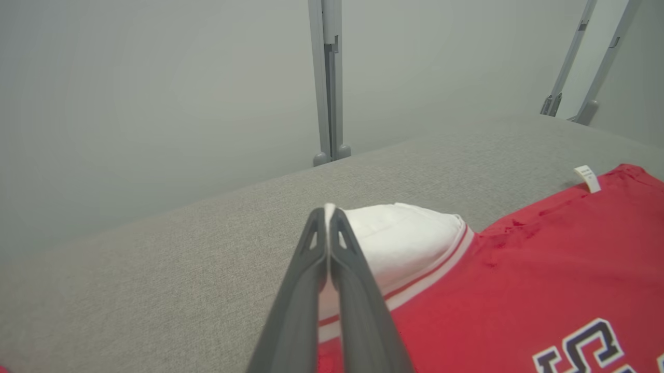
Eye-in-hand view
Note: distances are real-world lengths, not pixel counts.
- Pixel (239, 293) is how far from pixel (569, 29)?
- About 129.9 centimeters apart.
- Please tell me the depth of pixel (339, 134) as seen from the camera.
- Roughly 68.7 centimeters from the viewpoint.
- Is pixel (417, 123) farther from the camera than pixel (212, 95), or is it the other way around?
- I think pixel (417, 123).
- What's the additional depth of pixel (569, 29) compared with pixel (239, 293)?
- I'd say 64.8 centimeters.
- Which is farther out, pixel (483, 141) or pixel (553, 20)?
- It would be pixel (553, 20).
- Pixel (483, 141) to pixel (553, 20), how far?
- Roughly 80.2 centimeters.
- What's the spatial distance between pixel (339, 134) and pixel (417, 123)?
- About 26.5 centimeters, straight-line.
